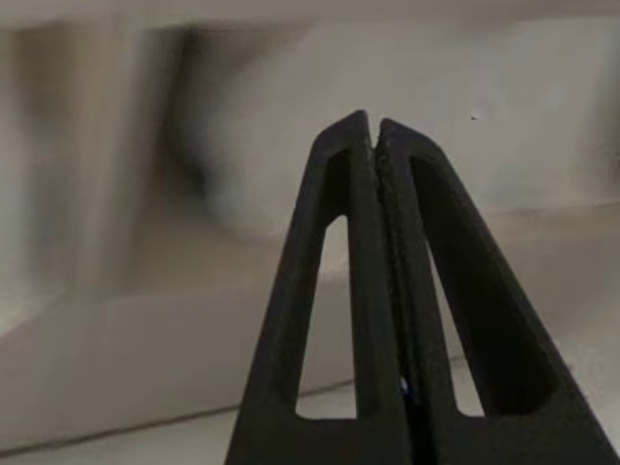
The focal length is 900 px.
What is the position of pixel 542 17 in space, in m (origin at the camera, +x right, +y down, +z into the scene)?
(0.197, -0.183, 0.747)

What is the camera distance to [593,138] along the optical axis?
1087 mm

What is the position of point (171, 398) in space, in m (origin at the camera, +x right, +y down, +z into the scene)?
(-0.184, 0.218, 1.194)

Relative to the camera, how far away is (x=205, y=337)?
3.472 feet

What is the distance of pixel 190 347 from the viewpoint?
1.066 m

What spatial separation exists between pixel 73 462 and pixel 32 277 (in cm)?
42.8

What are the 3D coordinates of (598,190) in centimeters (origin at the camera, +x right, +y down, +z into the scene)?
(39.5, -5.9, 122.3)

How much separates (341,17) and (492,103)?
1.200 ft

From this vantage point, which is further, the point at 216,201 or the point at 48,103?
the point at 216,201

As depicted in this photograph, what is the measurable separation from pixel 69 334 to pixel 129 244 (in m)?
0.114

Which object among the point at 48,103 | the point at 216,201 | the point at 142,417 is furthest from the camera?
the point at 142,417

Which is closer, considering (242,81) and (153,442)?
(242,81)

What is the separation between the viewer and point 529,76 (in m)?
0.963

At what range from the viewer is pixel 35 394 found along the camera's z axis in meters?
1.035

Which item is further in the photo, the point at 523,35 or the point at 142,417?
the point at 142,417

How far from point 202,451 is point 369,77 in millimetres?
632

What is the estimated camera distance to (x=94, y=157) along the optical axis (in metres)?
0.708

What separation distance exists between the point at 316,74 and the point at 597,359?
0.919 metres

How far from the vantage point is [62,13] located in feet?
1.859

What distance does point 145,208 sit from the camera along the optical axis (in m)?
0.975

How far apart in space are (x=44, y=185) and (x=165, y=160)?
7.48 inches

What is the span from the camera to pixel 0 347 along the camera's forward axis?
915 millimetres

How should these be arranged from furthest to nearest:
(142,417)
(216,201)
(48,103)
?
(142,417) > (216,201) > (48,103)
